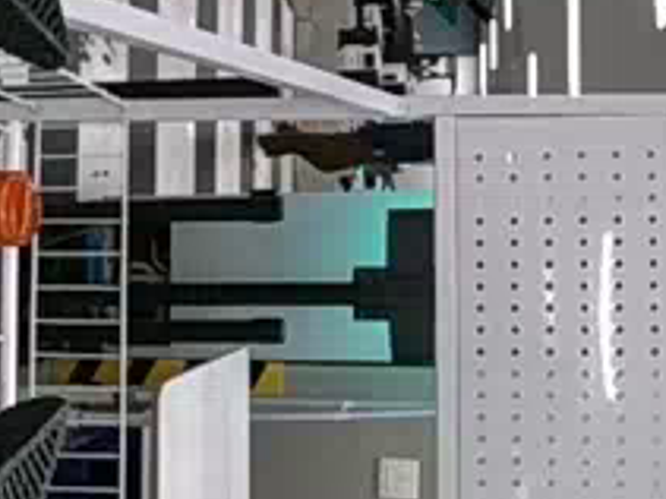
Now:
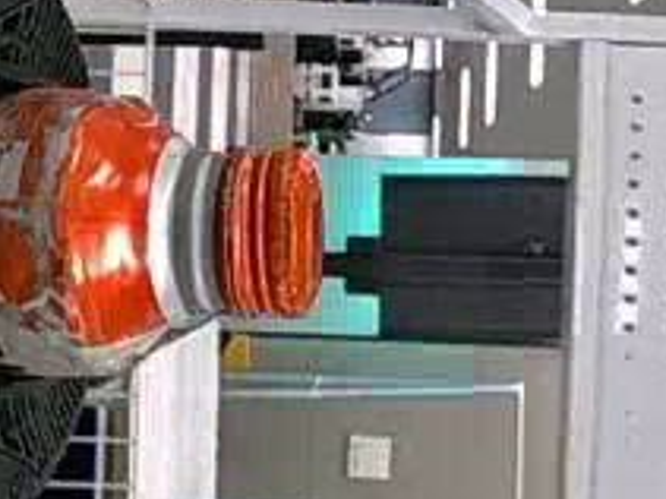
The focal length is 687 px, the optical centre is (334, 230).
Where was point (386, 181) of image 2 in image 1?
[392, 215]
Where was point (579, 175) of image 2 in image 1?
[437, 217]
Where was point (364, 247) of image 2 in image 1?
[370, 277]
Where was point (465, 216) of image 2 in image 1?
hidden
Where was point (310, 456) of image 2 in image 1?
[343, 478]
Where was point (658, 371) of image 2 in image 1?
[504, 362]
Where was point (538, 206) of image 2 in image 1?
hidden
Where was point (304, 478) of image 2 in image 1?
[337, 497]
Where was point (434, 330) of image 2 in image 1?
hidden
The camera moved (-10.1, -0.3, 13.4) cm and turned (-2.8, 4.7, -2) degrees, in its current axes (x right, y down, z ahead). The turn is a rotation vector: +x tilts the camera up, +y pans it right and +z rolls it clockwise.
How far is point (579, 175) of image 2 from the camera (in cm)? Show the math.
Same point in image 1: (437, 217)
Lens distortion: small
With the camera's turn undone = (437, 217) rotated by (2.8, -4.7, 2) degrees = (381, 186)
Parallax in x = 381 - 579 = -198 px
Pixels from centre = 381 - 334 = 47 px
Depth = (focal length * move right - pixels from centre * move ahead) / parallax = (687 * (-10.1) - 47 * 13.4) / (-198) = (-6938.7 - 629.8) / (-198) = -7568.5 / (-198) = 38.2 cm
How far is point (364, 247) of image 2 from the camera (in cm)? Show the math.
Same point in image 1: (370, 277)
Lens distortion: small
With the camera's turn undone = (370, 277) rotated by (2.8, -4.7, 2) degrees = (313, 244)
Parallax in x = 313 - 364 = -51 px
Pixels from centre = 313 - 334 = -21 px
Depth = (focal length * move right - pixels from centre * move ahead) / parallax = (687 * (-10.1) - (-21) * 13.4) / (-51) = (-6938.7 - (-281.4)) / (-51) = -6657.3 / (-51) = 130.5 cm
